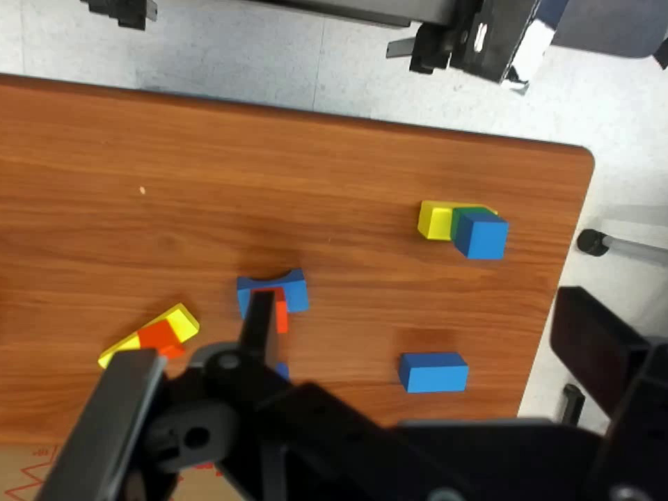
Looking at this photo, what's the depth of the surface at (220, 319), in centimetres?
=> 48.3 centimetres
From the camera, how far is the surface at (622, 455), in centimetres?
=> 7.8 centimetres
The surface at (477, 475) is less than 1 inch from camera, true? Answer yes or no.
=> no
